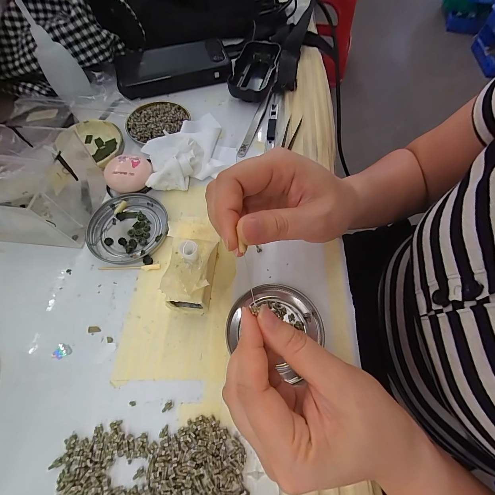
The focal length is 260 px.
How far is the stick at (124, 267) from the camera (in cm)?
24.5
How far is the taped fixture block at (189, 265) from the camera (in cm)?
22.4
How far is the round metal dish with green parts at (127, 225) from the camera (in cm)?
26.3
